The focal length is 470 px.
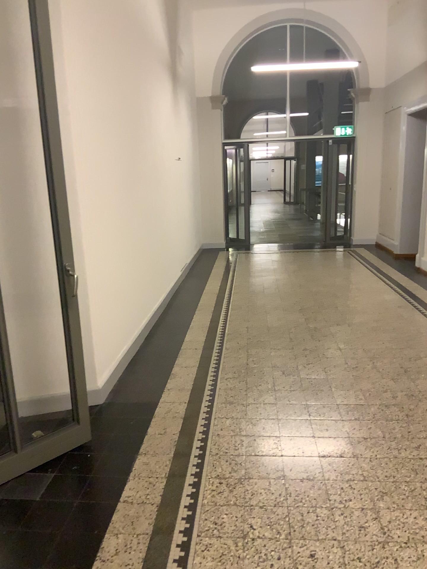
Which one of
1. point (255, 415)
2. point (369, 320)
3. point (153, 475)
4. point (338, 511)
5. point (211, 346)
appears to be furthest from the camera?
point (369, 320)

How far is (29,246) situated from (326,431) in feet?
6.99

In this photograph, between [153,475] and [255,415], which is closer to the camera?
[153,475]

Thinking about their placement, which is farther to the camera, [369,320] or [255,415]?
[369,320]

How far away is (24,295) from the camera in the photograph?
9.77 ft

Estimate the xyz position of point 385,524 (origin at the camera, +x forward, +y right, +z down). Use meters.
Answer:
(2.06, 0.75, 1.07)

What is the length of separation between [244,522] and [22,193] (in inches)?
86.7

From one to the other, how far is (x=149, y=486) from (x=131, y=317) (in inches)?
82.9

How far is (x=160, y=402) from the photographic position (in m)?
3.23

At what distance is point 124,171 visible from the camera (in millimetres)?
4121

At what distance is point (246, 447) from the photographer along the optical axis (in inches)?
105

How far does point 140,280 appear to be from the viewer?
181 inches

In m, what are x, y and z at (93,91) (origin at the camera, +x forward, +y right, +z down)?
(3.30, -0.83, -1.31)

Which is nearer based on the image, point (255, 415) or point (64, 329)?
point (64, 329)

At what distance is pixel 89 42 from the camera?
3.21m

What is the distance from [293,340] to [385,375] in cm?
98

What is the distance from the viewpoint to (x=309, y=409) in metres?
3.08

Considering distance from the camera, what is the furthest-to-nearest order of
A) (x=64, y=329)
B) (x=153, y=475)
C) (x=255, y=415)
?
(x=255, y=415) > (x=64, y=329) > (x=153, y=475)

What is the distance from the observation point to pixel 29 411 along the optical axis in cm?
305

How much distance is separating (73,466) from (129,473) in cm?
32

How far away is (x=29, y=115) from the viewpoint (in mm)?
2807

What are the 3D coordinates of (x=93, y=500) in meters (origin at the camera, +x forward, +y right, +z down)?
(2.26, -0.57, 1.06)

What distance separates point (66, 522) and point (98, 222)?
6.44 feet
